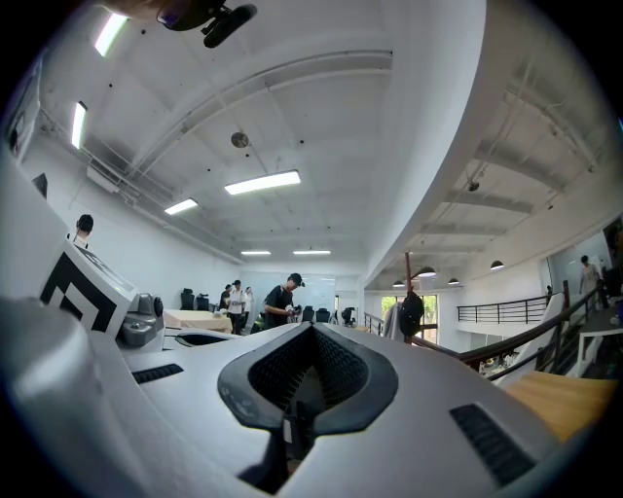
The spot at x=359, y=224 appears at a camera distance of 163.7 inches.
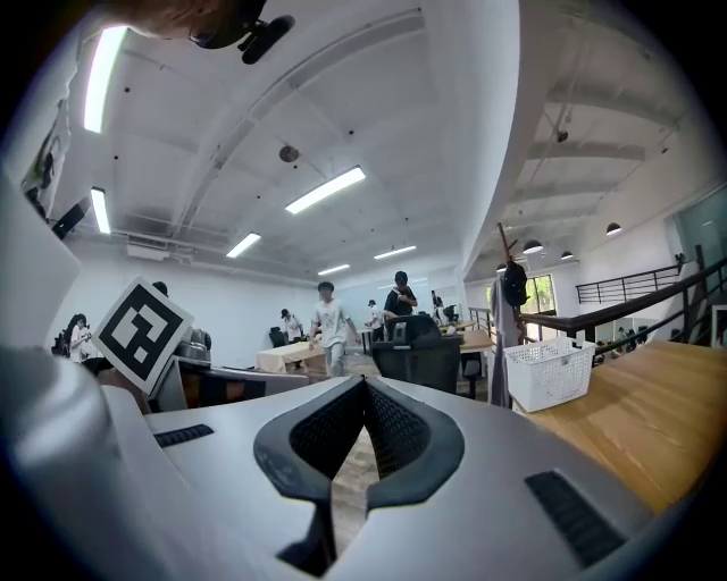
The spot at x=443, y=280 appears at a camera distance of 193.4 inches.
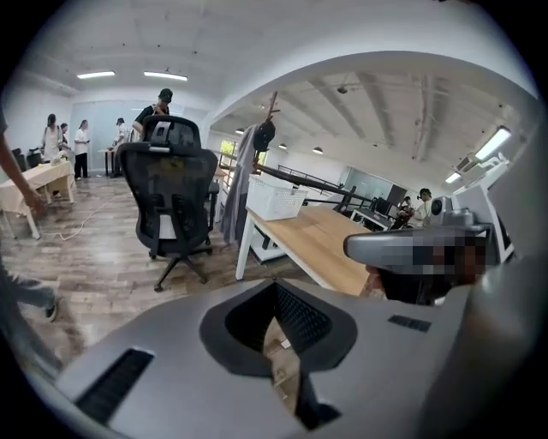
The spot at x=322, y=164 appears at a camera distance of 228.7 inches.
